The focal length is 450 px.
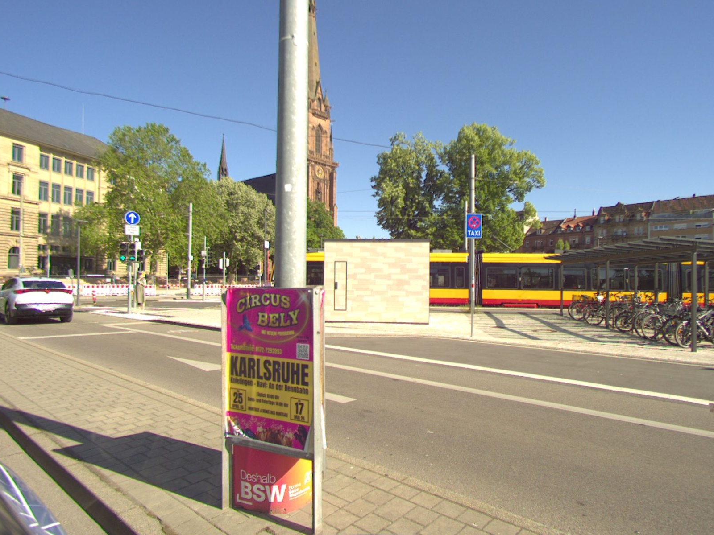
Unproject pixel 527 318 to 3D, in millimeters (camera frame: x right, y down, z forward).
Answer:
(7059, 2042, 18193)

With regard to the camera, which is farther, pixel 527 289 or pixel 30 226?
pixel 30 226

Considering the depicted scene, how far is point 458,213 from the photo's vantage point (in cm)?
5221

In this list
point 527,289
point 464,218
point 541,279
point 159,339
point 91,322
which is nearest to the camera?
point 159,339

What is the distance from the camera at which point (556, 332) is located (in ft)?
45.8

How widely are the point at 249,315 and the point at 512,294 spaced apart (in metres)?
15.2

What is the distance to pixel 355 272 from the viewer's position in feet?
50.6

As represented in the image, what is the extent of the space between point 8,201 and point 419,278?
63597mm

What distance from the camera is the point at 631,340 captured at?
38.1 ft

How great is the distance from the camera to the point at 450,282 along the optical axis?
86.3ft

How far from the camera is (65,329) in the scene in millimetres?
14472

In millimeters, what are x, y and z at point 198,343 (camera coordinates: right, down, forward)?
(-3913, 1828, 11124)

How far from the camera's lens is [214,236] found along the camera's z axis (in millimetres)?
58507

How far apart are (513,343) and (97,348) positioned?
947 cm

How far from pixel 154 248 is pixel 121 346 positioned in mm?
48785

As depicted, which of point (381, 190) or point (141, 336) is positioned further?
point (381, 190)

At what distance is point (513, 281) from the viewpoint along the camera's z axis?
2823 centimetres

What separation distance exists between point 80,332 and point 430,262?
11.1 meters

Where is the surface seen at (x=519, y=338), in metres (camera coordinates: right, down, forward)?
(4.41, 1.87, 11.91)

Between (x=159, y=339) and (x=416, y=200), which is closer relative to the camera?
(x=159, y=339)

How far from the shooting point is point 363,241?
1538 cm

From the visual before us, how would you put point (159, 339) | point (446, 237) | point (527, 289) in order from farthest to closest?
point (446, 237) > point (527, 289) > point (159, 339)

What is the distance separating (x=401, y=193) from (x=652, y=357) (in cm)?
4563
